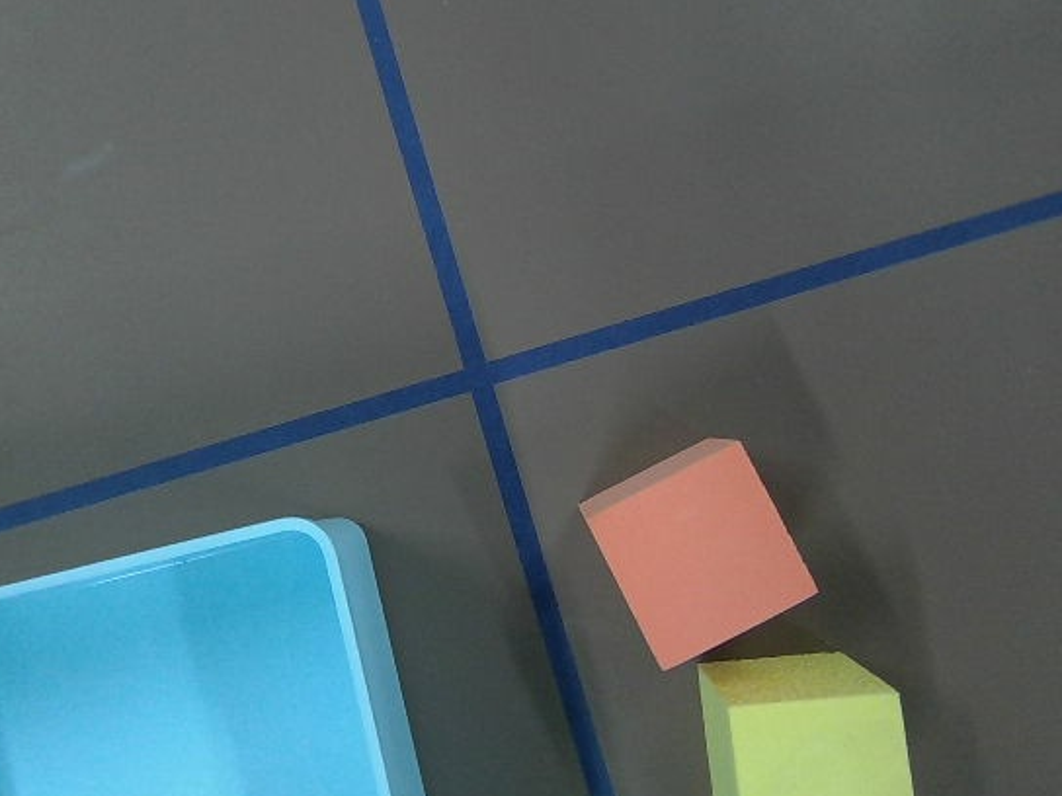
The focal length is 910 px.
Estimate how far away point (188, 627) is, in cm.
38.5
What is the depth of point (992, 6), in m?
0.39
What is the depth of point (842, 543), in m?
0.38
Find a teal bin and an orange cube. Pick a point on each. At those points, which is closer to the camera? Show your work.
Teal bin: at (205, 679), depth: about 38.3 cm
Orange cube: at (699, 553), depth: about 32.1 cm
Comparison: 32.1 < 38.3
Answer: orange cube
